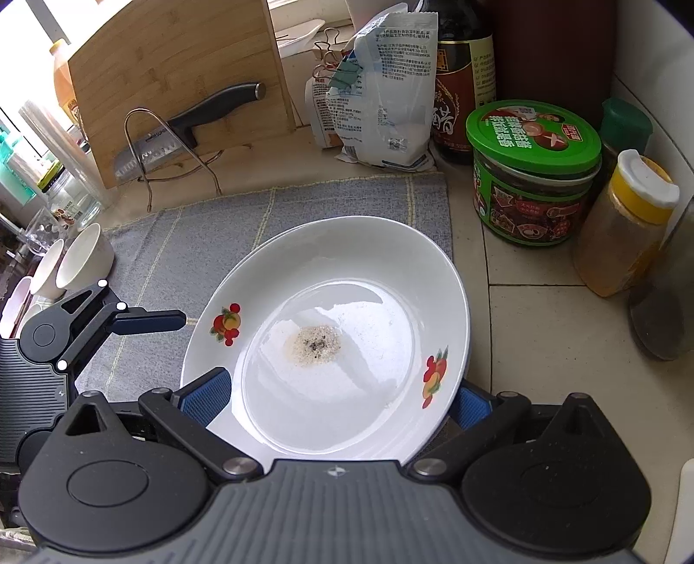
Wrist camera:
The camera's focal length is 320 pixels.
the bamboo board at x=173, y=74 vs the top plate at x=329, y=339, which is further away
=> bamboo board
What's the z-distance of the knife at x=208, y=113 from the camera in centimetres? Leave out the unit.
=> 28.0
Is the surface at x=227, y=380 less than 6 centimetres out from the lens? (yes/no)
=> no
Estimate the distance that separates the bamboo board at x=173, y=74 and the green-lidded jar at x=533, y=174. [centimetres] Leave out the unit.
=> 37.4
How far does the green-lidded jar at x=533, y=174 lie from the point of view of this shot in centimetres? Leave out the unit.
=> 15.8
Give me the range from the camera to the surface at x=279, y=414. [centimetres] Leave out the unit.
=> 17.0
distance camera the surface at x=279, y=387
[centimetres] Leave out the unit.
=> 18.0
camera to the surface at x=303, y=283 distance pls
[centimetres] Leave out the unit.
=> 20.8
